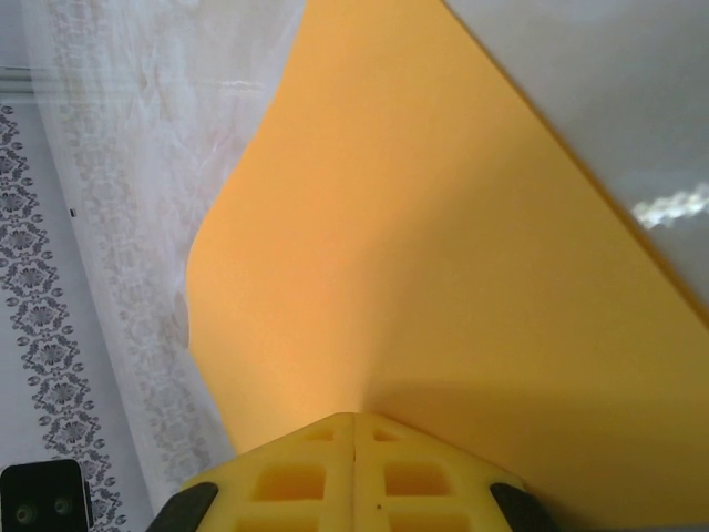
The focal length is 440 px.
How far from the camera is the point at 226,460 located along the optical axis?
205 millimetres

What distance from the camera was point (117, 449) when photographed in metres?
0.637

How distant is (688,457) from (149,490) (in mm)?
703

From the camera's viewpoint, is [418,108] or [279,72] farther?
[279,72]

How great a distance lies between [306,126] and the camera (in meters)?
0.088

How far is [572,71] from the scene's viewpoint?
0.155 ft

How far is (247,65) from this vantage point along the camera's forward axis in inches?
4.13

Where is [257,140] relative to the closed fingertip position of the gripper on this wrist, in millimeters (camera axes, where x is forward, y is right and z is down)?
(12, -24, -67)

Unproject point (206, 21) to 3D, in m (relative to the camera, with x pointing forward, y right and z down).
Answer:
(0.118, -0.041, -0.068)

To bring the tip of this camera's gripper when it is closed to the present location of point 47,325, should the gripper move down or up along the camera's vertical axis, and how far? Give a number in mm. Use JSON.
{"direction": "down", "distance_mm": 44}

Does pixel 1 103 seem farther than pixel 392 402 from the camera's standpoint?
Yes

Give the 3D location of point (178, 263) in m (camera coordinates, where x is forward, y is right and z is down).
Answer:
(0.195, -0.079, -0.003)

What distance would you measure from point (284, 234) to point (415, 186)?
0.151ft

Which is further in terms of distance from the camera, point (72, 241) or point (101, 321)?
point (72, 241)

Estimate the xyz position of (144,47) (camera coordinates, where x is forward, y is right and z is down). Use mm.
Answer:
(167, -81, -86)

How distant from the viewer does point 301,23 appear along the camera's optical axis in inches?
3.30

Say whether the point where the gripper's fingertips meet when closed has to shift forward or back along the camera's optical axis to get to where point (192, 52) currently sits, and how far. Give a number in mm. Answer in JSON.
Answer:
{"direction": "forward", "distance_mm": 37}

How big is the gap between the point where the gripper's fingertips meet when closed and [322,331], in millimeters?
24

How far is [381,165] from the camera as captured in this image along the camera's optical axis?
7.3cm

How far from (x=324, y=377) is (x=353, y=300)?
2.7cm

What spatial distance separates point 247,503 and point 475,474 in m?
0.033

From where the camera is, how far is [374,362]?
0.284 feet

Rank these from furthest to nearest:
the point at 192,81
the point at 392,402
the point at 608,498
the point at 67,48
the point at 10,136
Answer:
the point at 10,136
the point at 67,48
the point at 192,81
the point at 392,402
the point at 608,498

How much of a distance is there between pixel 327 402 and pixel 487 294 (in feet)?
0.193

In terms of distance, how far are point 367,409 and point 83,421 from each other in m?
0.697

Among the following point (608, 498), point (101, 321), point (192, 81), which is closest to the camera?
point (608, 498)

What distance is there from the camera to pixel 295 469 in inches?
2.77
